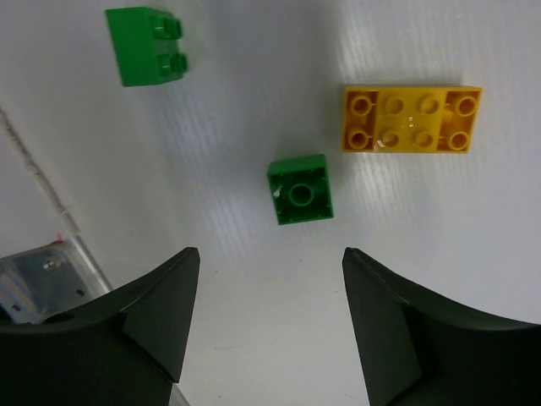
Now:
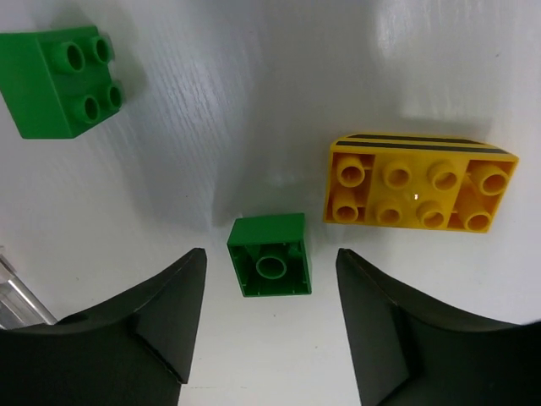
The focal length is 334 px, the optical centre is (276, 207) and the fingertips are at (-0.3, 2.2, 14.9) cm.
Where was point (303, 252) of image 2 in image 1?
[326, 178]
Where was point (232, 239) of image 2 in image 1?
[271, 171]
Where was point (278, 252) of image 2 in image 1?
[307, 179]
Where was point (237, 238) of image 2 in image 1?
[275, 169]
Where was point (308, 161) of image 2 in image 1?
[327, 110]
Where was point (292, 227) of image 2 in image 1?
[317, 159]
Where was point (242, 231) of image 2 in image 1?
[278, 165]
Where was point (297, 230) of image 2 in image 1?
[321, 160]
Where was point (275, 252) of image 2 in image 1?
[304, 180]
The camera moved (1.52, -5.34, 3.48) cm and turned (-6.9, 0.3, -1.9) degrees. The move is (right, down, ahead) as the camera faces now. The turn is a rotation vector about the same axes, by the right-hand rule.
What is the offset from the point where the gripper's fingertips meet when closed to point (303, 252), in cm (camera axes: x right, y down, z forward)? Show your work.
In image 1: (326, 178)
Lens distortion: small
Without the rotation = (326, 178) rotated by (6.9, -0.3, 1.9) degrees = (327, 139)
Disparity in y = 139 - 252 = -113 px
Pixels from centre = 139 - 207 = -68 px
Depth = (focal length * move down - pixels from centre * move ahead) / disparity = (334 * (-5.34) - (-68) * 3.48) / (-113) = (-1783.56 - (-236.64)) / (-113) = -1546.92 / (-113) = 13.7 cm
Right of the camera = (x - centre x) * depth / focal length = (303 - 276) * 13.7 / 334 = 1.1 cm
Down from the camera = (y - centre y) * depth / focal length = (252 - 207) * 13.7 / 334 = 1.8 cm
Offset = (right, down, depth) - fingertips = (1.1, 1.8, 13.7) - (-0.3, 2.2, 14.9) = (1.4, -0.4, -1.2) cm
Between the fingers? maybe
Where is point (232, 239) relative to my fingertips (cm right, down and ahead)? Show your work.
In image 1: (271, 171)
Lens distortion: small
Without the rotation = (271, 171) rotated by (6.9, -0.3, 1.9) degrees = (271, 129)
Disparity in y = 129 - 239 = -110 px
Pixels from centre = 129 - 207 = -78 px
Depth = (focal length * move down - pixels from centre * move ahead) / disparity = (334 * (-5.34) - (-78) * 3.48) / (-110) = (-1783.56 - (-271.44)) / (-110) = -1512.12 / (-110) = 13.7 cm
Right of the camera = (x - centre x) * depth / focal length = (232 - 276) * 13.7 / 334 = -1.8 cm
Down from the camera = (y - centre y) * depth / focal length = (239 - 207) * 13.7 / 334 = 1.3 cm
Offset = (right, down, depth) - fingertips = (-1.8, 1.3, 13.7) - (-0.3, 2.2, 14.9) = (-1.5, -0.9, -1.2) cm
Between the fingers? maybe
